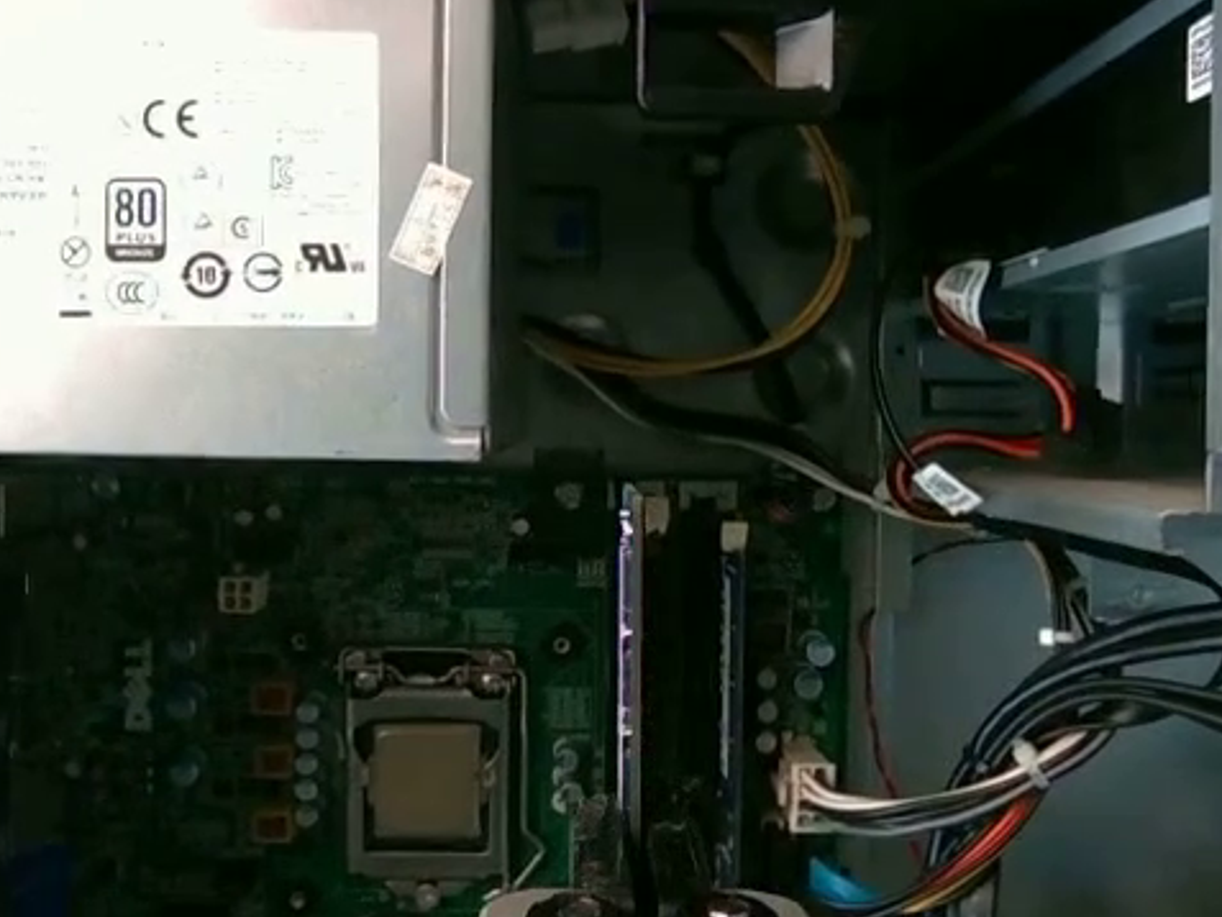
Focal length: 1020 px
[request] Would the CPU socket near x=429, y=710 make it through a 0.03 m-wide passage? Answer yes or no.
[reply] No
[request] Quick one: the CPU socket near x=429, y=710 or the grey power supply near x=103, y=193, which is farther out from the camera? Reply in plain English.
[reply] Out of the grey power supply near x=103, y=193 and the CPU socket near x=429, y=710, the one further from the camera is the CPU socket.
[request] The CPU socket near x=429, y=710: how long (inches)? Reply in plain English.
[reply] Taking its longest dimension, the CPU socket near x=429, y=710 measures about 2.6 in.
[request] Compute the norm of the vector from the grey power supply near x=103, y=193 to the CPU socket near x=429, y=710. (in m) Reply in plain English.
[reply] The distance from the grey power supply near x=103, y=193 to the CPU socket near x=429, y=710 is 0.180 m.
